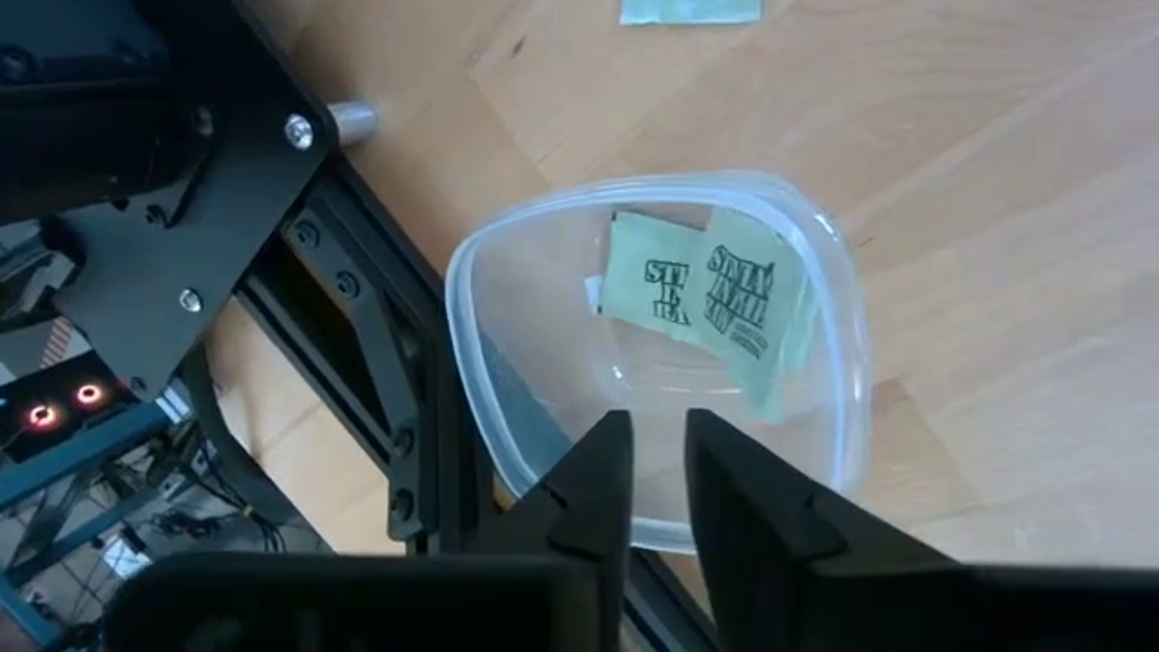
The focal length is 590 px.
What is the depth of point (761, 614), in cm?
6.6
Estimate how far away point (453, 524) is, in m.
0.17
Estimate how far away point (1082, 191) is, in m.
0.13
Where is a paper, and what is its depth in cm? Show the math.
Pixel: (654, 243)
Endpoints: (607, 268), (687, 282)
Size in the image = sqrt((687 - 607)^2 + (282 - 268)^2) = 81 px
Actual size ≈ 2.5 cm
Distance from the camera = focal length * actual size / size in the image = 590 * 2.5 / 81 = 18.2 cm
